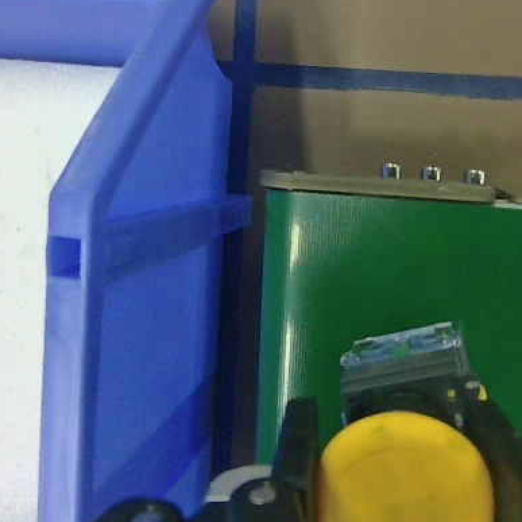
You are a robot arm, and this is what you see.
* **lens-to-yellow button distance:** 13cm
